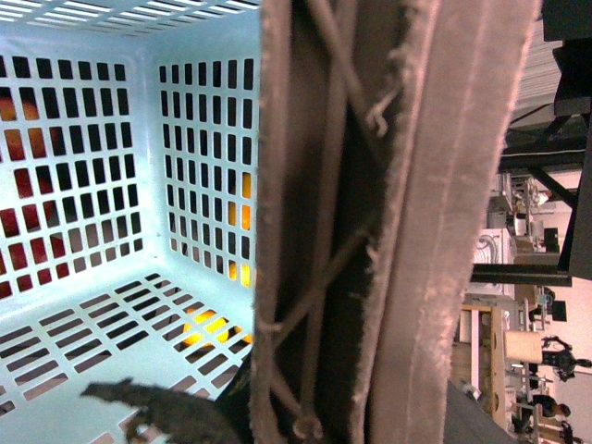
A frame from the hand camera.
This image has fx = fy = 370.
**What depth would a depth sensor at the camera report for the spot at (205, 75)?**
10.8 inches

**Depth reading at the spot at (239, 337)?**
11.4 inches

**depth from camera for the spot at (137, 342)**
10.9 inches

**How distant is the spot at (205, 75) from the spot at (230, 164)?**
2.7 inches

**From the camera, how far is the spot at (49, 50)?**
10.1 inches

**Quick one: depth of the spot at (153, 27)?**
10.2 inches

